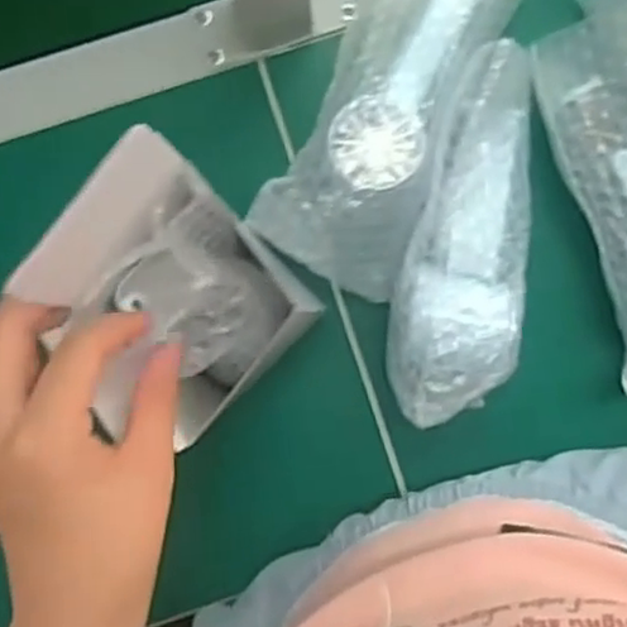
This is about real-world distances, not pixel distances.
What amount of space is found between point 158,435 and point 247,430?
0.648 feet

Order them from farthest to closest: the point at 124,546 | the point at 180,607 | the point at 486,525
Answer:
the point at 180,607 > the point at 486,525 > the point at 124,546

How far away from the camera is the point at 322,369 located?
0.510 meters

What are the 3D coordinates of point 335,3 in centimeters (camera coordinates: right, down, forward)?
(1.4, -19.0, 50.7)

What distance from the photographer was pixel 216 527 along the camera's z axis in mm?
502

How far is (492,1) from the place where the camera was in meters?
0.445

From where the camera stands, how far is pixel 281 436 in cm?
51.0

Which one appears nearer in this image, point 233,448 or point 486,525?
point 486,525

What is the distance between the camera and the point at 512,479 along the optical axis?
1.376 ft

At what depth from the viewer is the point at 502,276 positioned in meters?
0.447

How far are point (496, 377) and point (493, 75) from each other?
0.156 m

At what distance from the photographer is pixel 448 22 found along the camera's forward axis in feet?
1.465

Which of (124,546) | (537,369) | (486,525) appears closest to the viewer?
(124,546)

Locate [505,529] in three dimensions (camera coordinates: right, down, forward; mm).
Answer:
(83, 93, 370)

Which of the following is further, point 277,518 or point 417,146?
point 277,518

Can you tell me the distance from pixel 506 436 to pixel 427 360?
244 millimetres

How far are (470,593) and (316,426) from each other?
20.7 cm

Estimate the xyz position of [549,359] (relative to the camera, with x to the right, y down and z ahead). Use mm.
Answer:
(178, 35, 637)

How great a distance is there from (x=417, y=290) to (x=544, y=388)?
0.239m

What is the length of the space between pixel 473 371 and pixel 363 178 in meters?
0.116

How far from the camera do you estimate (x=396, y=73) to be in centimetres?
44.6

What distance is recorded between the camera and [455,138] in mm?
421

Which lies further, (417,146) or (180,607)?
(180,607)
